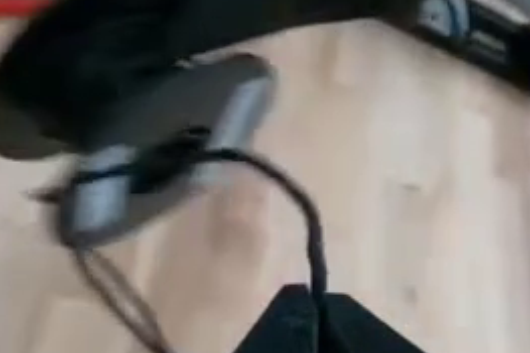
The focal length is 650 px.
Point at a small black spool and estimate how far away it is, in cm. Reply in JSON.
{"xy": [95, 93], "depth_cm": 15.4}
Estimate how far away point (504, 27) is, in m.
0.679
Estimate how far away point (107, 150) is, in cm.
16.3
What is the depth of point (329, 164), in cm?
52.2
